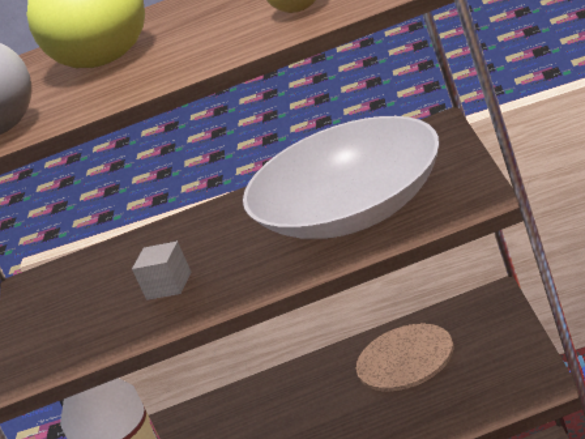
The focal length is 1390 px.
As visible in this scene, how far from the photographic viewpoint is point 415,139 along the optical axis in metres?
1.080

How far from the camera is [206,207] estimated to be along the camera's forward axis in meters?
1.161

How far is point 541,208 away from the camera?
1.544 metres

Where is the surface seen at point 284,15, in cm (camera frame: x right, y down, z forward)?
(-0.6, -14.3, 96.7)

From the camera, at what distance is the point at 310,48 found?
35.92 inches

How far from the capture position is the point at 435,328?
1.205 meters

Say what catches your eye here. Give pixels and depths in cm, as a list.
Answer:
- coaster [405,357]: 118.4 cm
- block [161,271]: 104.2 cm

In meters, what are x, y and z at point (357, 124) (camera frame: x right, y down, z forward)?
(0.052, -0.076, 1.117)

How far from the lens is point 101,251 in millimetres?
1158

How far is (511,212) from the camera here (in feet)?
3.237

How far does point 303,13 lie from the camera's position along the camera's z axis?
3.136 ft
